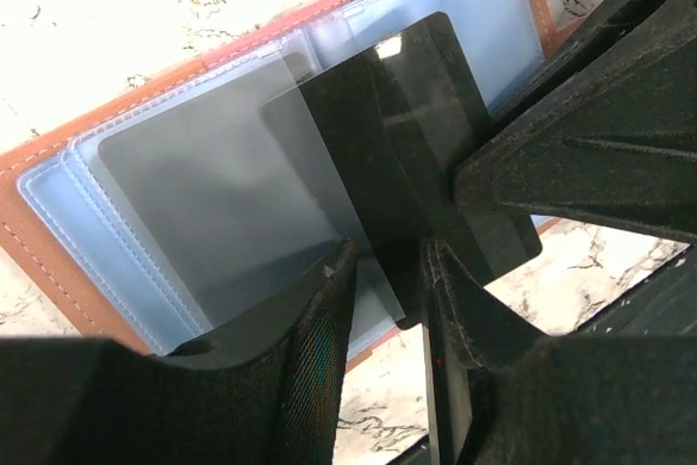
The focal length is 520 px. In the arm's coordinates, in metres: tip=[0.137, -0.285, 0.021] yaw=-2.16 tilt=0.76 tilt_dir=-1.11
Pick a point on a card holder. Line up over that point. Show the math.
Card holder: at (10, 204)
Going straight down, the gripper lands at: (381, 244)
Offset right in the image ~ -0.089 m
Offset up in the image ~ 0.021 m
Image right, in the arm's axes = (cos(yaw), sin(yaw)) = (cos(-2.16), sin(-2.16)) = (-0.556, -0.831)
Image up, in the arm's axes = (-sin(yaw), cos(yaw)) = (0.831, -0.556)
Move = offset right * image right + offset up * image up = -0.089 * (-0.556, -0.831) + 0.021 * (0.831, -0.556) = (0.067, 0.062) m
Goal = tip + move = (0.137, -0.285) + (0.067, 0.062) = (0.204, -0.223) m
Length of the move = sqrt(0.067**2 + 0.062**2) = 0.091 m
Lined up to begin with (within 0.02 m)? 0.091 >= 0.02, so no
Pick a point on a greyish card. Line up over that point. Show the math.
Greyish card: at (201, 190)
Going straight down, the gripper lands at: (381, 244)
Offset right in the image ~ -0.048 m
Offset up in the image ~ 0.021 m
Image right, in the arm's axes = (cos(yaw), sin(yaw)) = (cos(-2.16), sin(-2.16)) = (-0.556, -0.831)
Image up, in the arm's axes = (-sin(yaw), cos(yaw)) = (0.831, -0.556)
Move = offset right * image right + offset up * image up = -0.048 * (-0.556, -0.831) + 0.021 * (0.831, -0.556) = (0.044, 0.028) m
Goal = tip + move = (0.137, -0.285) + (0.044, 0.028) = (0.181, -0.257) m
Length of the move = sqrt(0.044**2 + 0.028**2) = 0.052 m
Lined up to begin with (within 0.02 m)? 0.052 >= 0.02, so no
